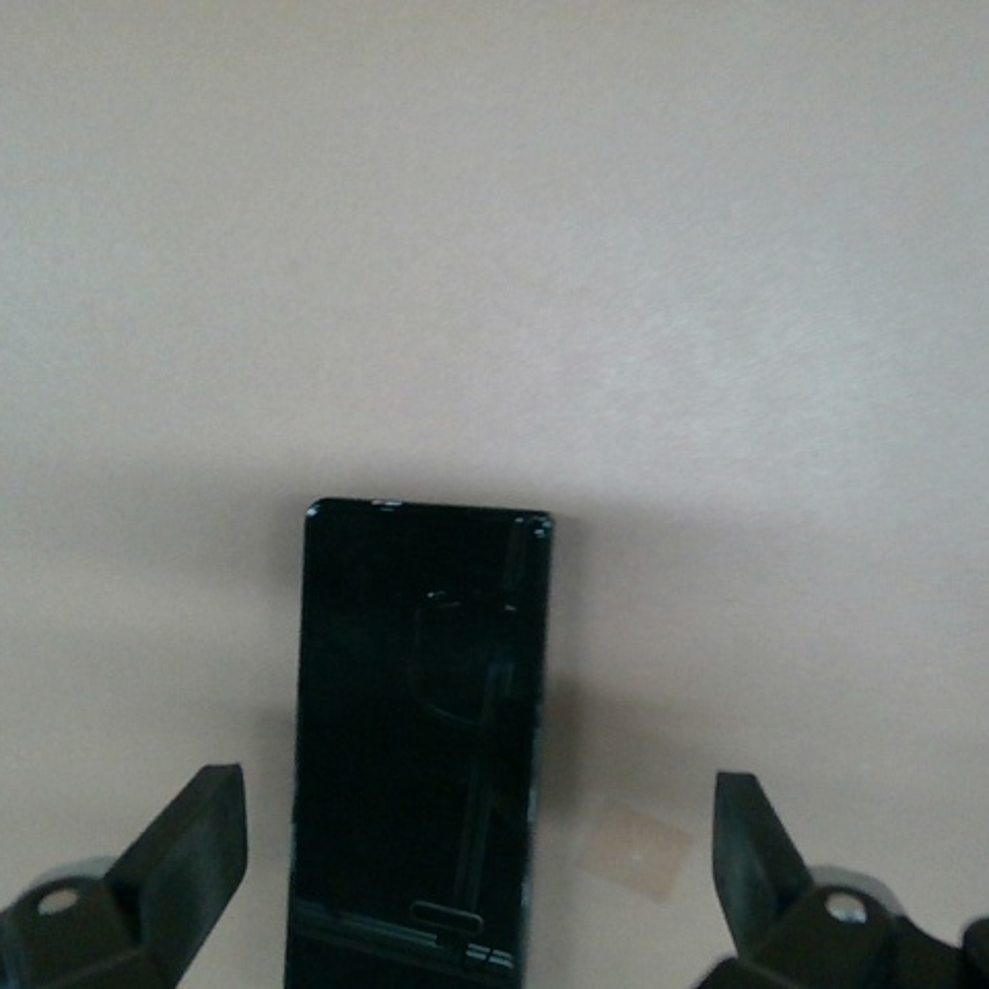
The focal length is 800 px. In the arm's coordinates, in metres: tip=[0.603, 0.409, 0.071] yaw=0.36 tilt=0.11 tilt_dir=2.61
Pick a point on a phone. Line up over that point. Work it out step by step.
Phone: at (421, 730)
Going straight down, the gripper lands at: (509, 713)
Error right in the picture ≈ -0.025 m
Error up in the picture ≈ -0.006 m
Picture right, in the arm's axes = (cos(yaw), sin(yaw)) = (cos(0.36), sin(0.36)) = (0.936, 0.352)
Picture up, in the arm's axes = (-sin(yaw), cos(yaw)) = (-0.352, 0.936)
Move = error right · picture right + error up · picture up = -0.025 · (0.936, 0.352) + (-0.006) · (-0.352, 0.936) = (-0.021, -0.014) m
Target = tip + move = (0.603, 0.409) + (-0.021, -0.014) = (0.582, 0.395) m
Distance to move = √((-0.021)² + (-0.014)²) = 0.025 m
Lined up already (within 0.02 m)? 0.025 ≥ 0.02, so no
